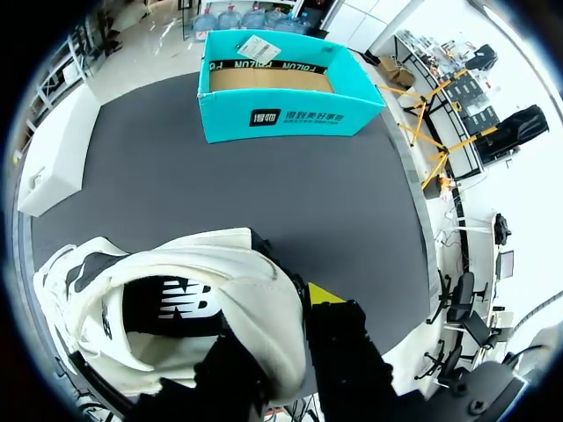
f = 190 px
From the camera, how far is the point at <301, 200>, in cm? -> I'd say 40.9 centimeters.
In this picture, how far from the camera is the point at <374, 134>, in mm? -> Around 528 millimeters.
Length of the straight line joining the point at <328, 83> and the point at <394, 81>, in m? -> Roughly 2.720 meters in a straight line.
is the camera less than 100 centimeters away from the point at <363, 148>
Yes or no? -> Yes.
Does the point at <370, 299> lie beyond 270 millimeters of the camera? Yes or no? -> Yes.
